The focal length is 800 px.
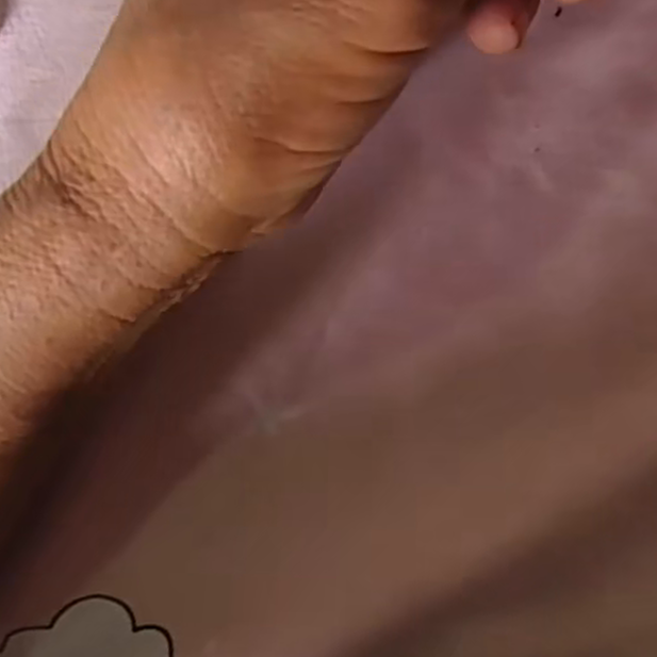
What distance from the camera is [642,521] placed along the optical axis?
0.21 metres

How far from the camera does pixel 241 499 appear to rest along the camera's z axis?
8.92 inches

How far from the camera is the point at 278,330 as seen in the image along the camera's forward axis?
0.712 feet

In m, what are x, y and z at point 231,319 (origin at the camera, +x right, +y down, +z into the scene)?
(-0.026, -0.003, 0.216)

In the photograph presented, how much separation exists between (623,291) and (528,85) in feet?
0.19

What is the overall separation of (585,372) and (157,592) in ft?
0.43

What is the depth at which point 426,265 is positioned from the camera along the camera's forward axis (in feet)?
0.69

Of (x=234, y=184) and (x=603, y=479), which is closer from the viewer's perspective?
(x=234, y=184)

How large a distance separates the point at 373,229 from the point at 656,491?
0.321 feet

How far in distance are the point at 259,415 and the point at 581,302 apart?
90mm

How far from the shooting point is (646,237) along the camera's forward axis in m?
0.20

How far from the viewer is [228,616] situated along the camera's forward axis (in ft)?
0.75

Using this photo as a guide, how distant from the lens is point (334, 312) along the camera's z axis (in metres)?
0.21

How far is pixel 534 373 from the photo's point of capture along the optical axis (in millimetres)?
213

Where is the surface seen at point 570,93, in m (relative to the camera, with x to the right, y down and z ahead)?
(0.061, -0.060, 0.197)

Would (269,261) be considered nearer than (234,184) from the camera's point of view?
No

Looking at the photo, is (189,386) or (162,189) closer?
(162,189)

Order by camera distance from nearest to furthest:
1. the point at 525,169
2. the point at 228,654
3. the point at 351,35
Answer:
the point at 351,35 < the point at 525,169 < the point at 228,654

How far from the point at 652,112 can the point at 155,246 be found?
132 mm

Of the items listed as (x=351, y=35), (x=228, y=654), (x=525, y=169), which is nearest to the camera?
(x=351, y=35)

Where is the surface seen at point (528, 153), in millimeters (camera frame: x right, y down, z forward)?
(51, -45, 202)

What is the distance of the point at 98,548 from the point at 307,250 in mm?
102

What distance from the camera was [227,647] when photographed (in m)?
0.23
